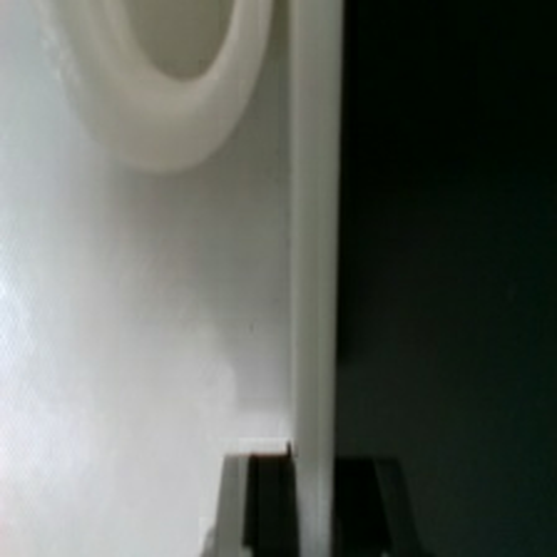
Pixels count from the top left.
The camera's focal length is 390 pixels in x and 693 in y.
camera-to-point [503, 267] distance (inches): 4.0
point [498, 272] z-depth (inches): 4.0
